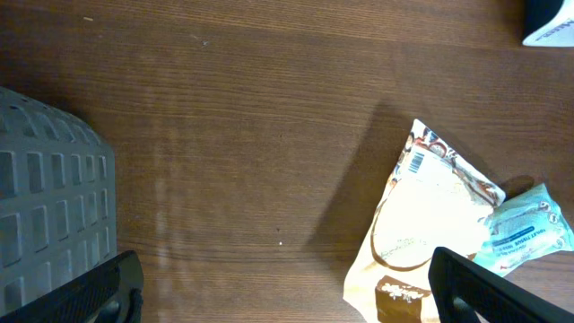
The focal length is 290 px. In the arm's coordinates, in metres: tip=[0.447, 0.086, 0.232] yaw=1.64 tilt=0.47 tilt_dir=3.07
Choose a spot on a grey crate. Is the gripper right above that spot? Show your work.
Grey crate: pixel (56, 157)
Spot straight below the gripper: (272, 192)
Offset right in the picture ≈ -0.163 m
Offset up in the picture ≈ 0.036 m
Picture right, in the arm's axes = (cos(yaw), sin(yaw)) = (cos(1.64), sin(1.64)) = (-0.069, 0.998)
Picture up, in the arm's axes = (-sin(yaw), cos(yaw)) = (-0.998, -0.069)
Move = offset right × picture right + offset up × picture up = -0.163 × (-0.069, 0.998) + 0.036 × (-0.998, -0.069) = (-0.025, -0.165) m
Target = tip + move = (0.447, 0.086) + (-0.025, -0.165) = (0.422, -0.079) m
Distance to move = √((-0.025)² + (-0.165)²) = 0.167 m
Lined up (within 0.02 m)? 0.167 ≥ 0.02, so no
